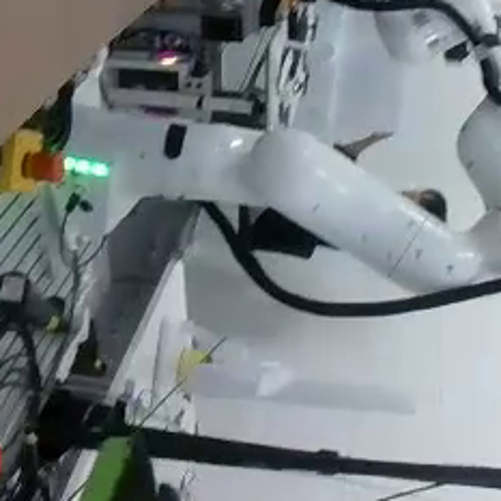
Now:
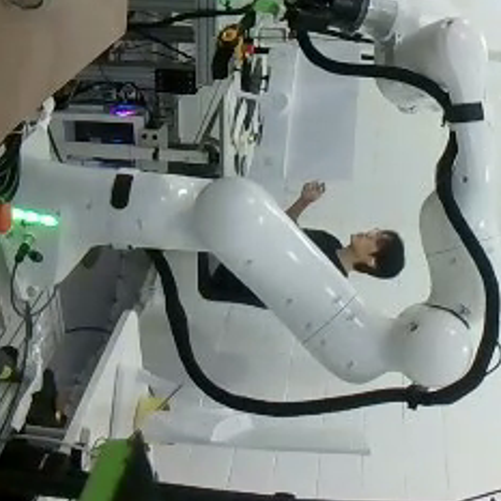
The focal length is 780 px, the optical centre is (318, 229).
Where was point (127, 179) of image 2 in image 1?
[181, 129]
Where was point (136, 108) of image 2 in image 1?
[181, 55]
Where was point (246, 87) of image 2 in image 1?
[292, 35]
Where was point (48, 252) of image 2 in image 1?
[98, 202]
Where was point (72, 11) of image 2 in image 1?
out of view
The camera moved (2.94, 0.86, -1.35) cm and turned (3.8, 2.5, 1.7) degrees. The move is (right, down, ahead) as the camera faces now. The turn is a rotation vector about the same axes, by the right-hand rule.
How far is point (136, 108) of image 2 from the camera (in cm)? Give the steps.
In image 1: (181, 55)
Lens distortion: small
Corrected for the turn = (181, 55) rotated by (-3.8, -2.5, -1.7) degrees = (143, 112)
Shift in x = 143 - 136 = 7 px, too small to triangulate
Estimated depth ≈ 295.1 cm
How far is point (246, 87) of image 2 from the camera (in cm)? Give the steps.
In image 1: (292, 35)
Lens distortion: small
Corrected for the turn = (292, 35) rotated by (-3.8, -2.5, -1.7) degrees = (254, 90)
Shift in x = 254 - 246 = 8 px, too small to triangulate
Estimated depth ≈ 301.8 cm
